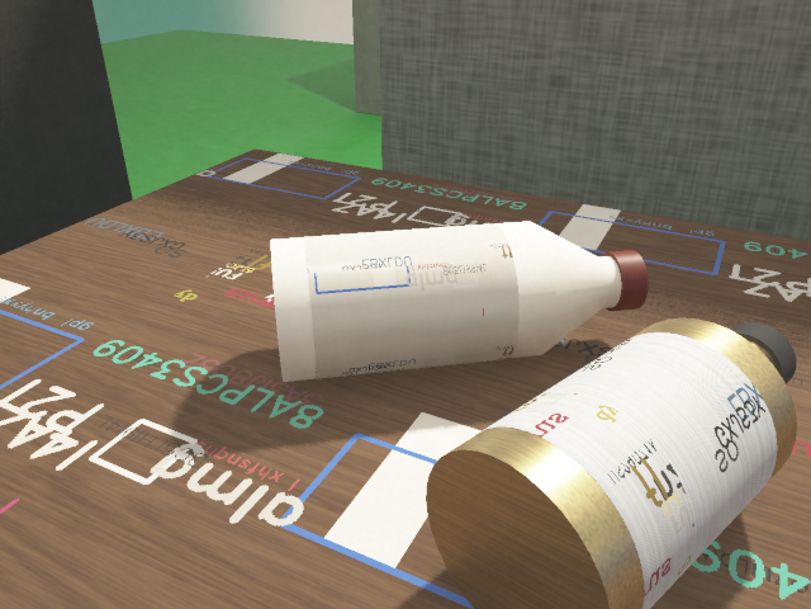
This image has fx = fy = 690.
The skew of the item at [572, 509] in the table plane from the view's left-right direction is 41 deg.
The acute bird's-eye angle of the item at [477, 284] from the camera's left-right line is 10 deg.
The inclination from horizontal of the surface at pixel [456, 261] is 34 deg.
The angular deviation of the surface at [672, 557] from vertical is 12 deg.
